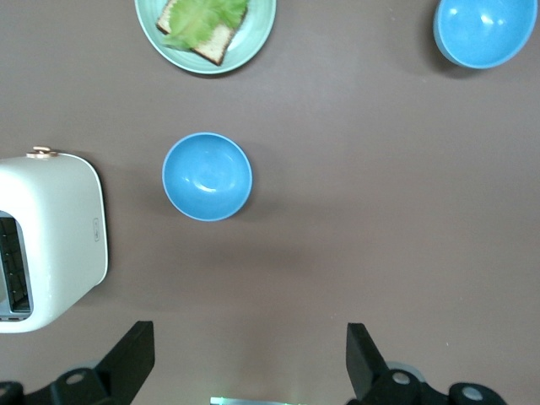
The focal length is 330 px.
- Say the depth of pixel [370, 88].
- I'd estimate 51.7 cm.
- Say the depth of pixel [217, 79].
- I'd estimate 51.0 cm.
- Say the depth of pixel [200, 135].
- I'd estimate 47.7 cm.
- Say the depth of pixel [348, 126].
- I'd estimate 53.1 cm.
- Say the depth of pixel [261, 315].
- I'd estimate 60.9 cm.
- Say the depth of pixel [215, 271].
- I'd estimate 58.6 cm.
